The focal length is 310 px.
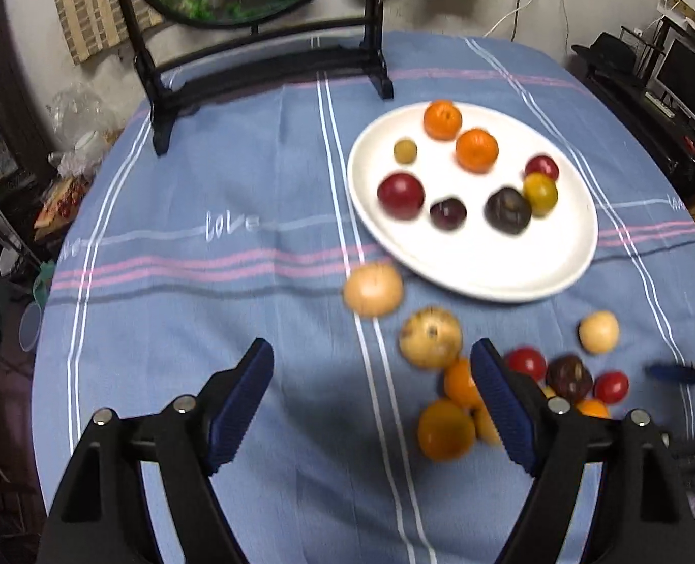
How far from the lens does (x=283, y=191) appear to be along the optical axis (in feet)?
0.990

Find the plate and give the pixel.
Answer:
(478, 287)

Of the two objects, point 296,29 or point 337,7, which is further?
point 337,7

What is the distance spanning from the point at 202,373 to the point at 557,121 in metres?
0.527

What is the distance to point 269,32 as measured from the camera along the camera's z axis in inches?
12.43

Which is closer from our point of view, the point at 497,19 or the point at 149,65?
the point at 149,65

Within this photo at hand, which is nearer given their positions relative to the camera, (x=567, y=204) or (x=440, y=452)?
(x=440, y=452)

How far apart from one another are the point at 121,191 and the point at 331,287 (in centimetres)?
31.8

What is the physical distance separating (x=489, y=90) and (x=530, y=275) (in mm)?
315

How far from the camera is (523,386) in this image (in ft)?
0.255

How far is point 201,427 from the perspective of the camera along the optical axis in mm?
69

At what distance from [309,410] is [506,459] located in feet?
0.486

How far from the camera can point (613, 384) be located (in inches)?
6.75

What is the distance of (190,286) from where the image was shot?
25.5cm

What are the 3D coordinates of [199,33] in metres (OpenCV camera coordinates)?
(-0.529, -0.818, 0.715)

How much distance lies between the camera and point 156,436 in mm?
60

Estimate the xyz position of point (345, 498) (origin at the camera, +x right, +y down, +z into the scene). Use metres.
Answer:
(-0.004, 0.148, 0.176)

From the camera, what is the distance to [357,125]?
13.97 inches

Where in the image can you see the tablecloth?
(178,323)
